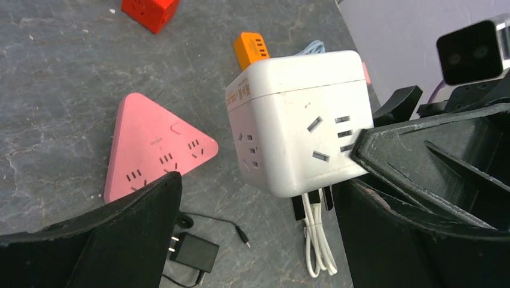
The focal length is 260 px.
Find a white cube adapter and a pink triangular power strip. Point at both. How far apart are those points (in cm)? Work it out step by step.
White cube adapter: at (300, 113), depth ≈ 10.6 cm
Pink triangular power strip: at (160, 146), depth ≈ 31.6 cm
Difference across the image ≈ 13.8 cm
Depth difference = 31.6 − 10.6 = 21.0 cm
Distance = √(difference across the image² + depth difference²) = √(13.8² + 21.0²) = 25.1 cm
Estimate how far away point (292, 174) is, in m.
0.106
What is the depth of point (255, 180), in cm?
12.1
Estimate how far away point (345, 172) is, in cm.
11.2
